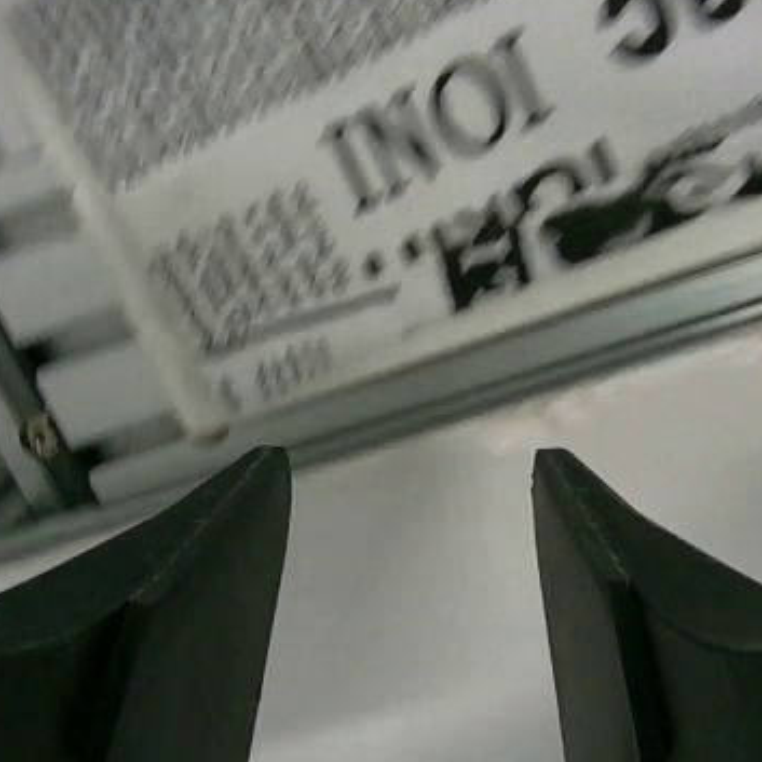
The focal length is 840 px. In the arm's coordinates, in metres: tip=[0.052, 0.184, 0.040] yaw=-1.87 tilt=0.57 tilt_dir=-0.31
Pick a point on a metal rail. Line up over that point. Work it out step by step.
Metal rail: pixel (458, 365)
Going straight down, the gripper lands at: (414, 385)
Gap right in the picture ≈ 0.010 m
Gap up in the picture ≈ 0.005 m
Picture right, in the arm's axes = (cos(yaw), sin(yaw)) = (cos(-1.87), sin(-1.87)) = (-0.295, -0.956)
Picture up, in the arm's axes = (-sin(yaw), cos(yaw)) = (0.956, -0.295)
Move = gap right × picture right + gap up × picture up = 0.010 × (-0.295, -0.956) + 0.005 × (0.956, -0.295) = (0.002, -0.011) m
Goal = tip + move = (0.052, 0.184) + (0.002, -0.011) = (0.054, 0.173) m
Distance to move = √(0.002² + (-0.011)²) = 0.011 m
Lined up before moving (within 0.02 m)? 0.011 < 0.02, so yes
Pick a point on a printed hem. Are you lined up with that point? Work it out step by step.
Printed hem: pixel (458, 89)
Going straight down, the gripper lands at: (414, 385)
Gap right in the picture ≈ 0.009 m
Gap up in the picture ≈ 0.065 m
Picture right, in the arm's axes = (cos(yaw), sin(yaw)) = (cos(-1.87), sin(-1.87)) = (-0.295, -0.956)
Picture up, in the arm's axes = (-sin(yaw), cos(yaw)) = (0.956, -0.295)
Move = gap right × picture right + gap up × picture up = 0.009 × (-0.295, -0.956) + 0.065 × (0.956, -0.295) = (0.059, -0.028) m
Goal = tip + move = (0.052, 0.184) + (0.059, -0.028) = (0.111, 0.156) m
Distance to move = √(0.059² + (-0.028)²) = 0.065 m
Lined up (within 0.02 m)? 0.065 ≥ 0.02, so no
